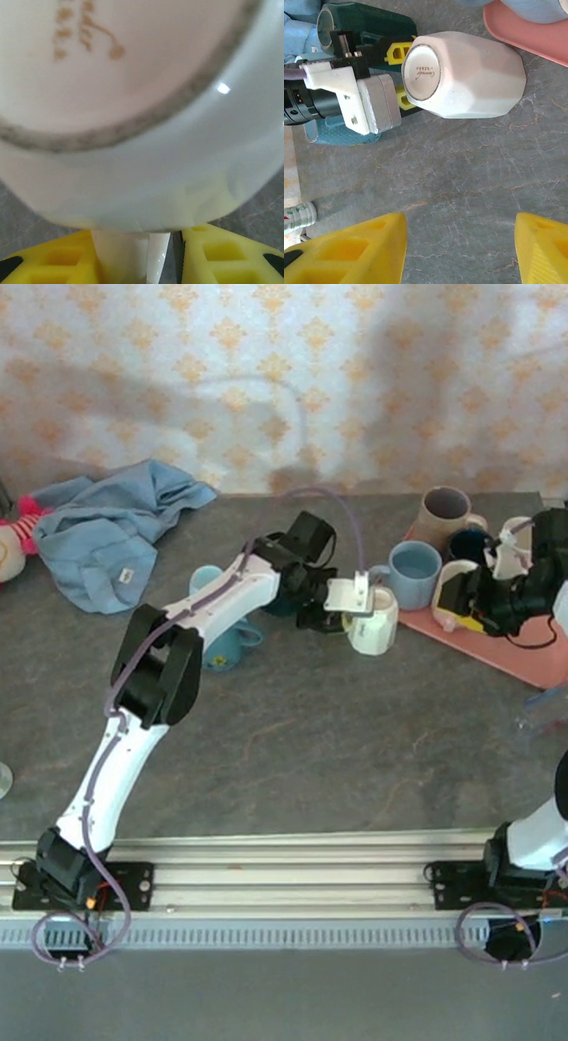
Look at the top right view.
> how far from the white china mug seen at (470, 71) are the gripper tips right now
5.4 in
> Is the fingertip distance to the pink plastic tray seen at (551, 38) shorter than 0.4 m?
Yes
